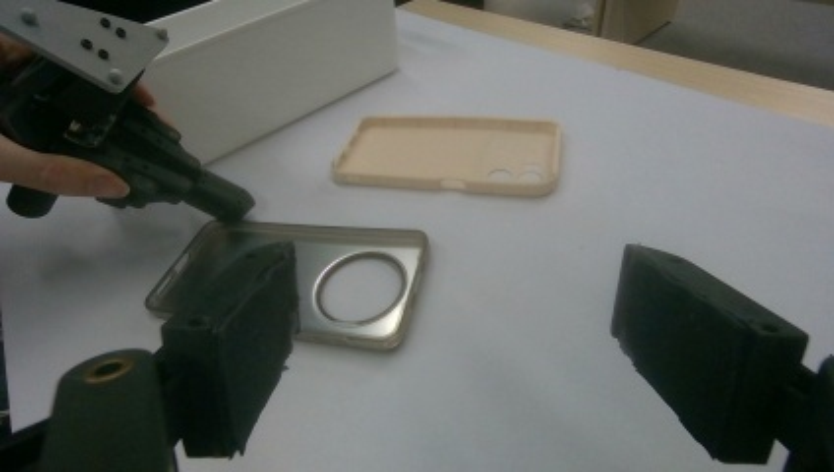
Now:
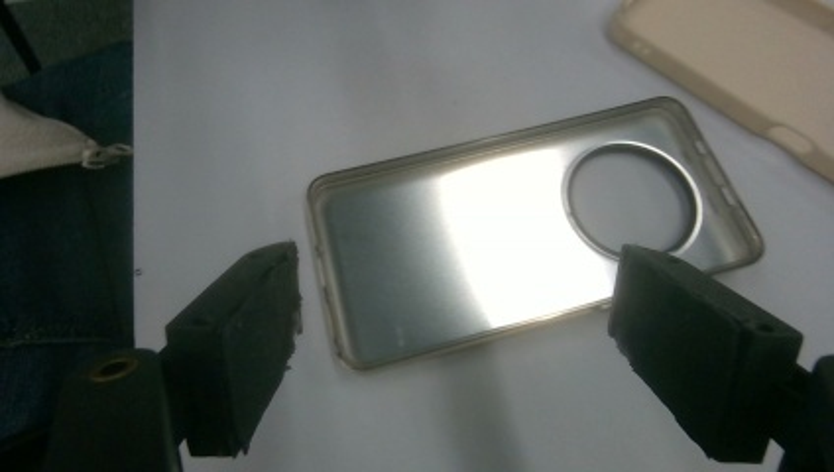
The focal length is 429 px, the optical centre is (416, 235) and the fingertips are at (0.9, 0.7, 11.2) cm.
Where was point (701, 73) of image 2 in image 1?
[389, 175]
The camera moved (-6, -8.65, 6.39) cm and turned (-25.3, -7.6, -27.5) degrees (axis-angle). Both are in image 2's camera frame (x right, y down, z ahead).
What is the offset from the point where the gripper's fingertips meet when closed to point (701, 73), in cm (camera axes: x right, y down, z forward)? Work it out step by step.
Match in image 1: (389, 175)
Lens distortion: small
With the camera's turn undone = (389, 175) rotated by (25.3, 7.6, 27.5) degrees = (533, -31)
Parallax in x = 533 − 701 = -168 px
Pixels from centre = 533 − 416 = 117 px
Depth = (focal length × move right − pixels from centre × move ahead) / parallax = (429 × (-6) − 117 × 6.39) / (-168) = (-2574 − 747.63) / (-168) = -3321.63 / (-168) = 19.8 cm
Right of the camera ≈ 13.3 cm
Down from the camera ≈ -7.6 cm
Offset = (right, down, depth) − fingertips = (13.3, -7.6, 19.8) − (0.9, 0.7, 11.2) = (12.4, -8.3, 8.6) cm
Would the fingertips close on that exact spot? no
